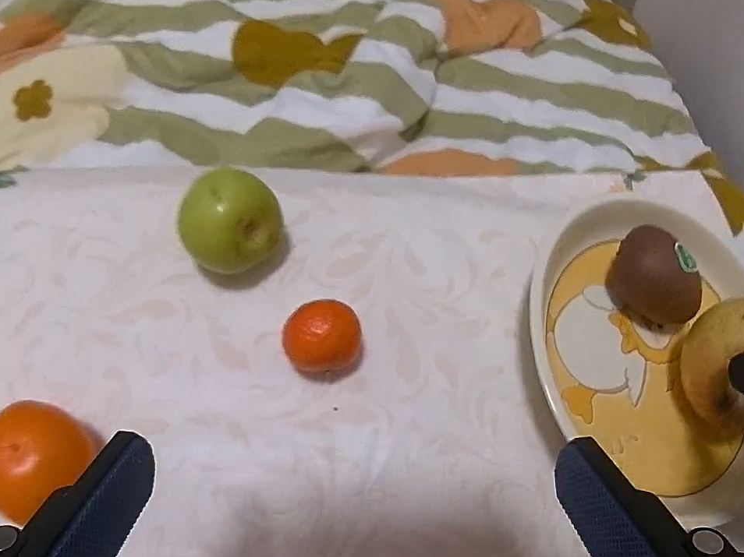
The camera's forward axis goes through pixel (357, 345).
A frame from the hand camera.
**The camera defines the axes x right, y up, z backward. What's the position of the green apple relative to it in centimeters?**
-6.0, 3.8, -21.6

